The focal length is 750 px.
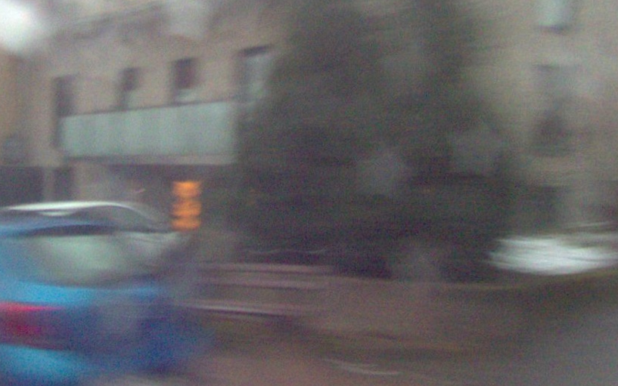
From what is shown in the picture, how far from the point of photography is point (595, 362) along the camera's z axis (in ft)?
22.8

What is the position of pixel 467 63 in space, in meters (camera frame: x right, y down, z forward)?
(1.53, -1.24, 7.97)

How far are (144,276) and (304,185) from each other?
4.10 metres

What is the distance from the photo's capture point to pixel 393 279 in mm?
8181

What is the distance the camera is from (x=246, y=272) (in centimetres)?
818

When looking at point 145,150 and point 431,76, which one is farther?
point 145,150

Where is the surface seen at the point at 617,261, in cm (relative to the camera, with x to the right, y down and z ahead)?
(349, 79, 957)

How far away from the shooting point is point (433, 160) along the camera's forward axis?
7.67 meters

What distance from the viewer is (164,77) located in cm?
1885

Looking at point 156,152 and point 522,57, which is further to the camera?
point 156,152

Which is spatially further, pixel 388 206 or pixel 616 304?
pixel 616 304

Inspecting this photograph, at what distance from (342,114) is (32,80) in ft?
53.6

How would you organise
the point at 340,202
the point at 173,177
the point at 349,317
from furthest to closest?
1. the point at 173,177
2. the point at 340,202
3. the point at 349,317

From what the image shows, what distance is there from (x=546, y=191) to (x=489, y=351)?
163 centimetres

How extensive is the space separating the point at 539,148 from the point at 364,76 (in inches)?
73.8

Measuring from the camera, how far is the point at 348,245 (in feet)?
26.8

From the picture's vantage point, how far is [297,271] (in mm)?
9042

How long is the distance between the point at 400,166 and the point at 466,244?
38.1 inches

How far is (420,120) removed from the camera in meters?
7.81

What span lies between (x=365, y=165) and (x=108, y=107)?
14.0m

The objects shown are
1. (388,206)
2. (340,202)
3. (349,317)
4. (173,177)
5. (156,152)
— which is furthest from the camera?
(173,177)

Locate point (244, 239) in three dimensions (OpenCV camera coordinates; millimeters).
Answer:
(-807, 558, 9471)

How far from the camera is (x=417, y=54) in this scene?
7.91 metres
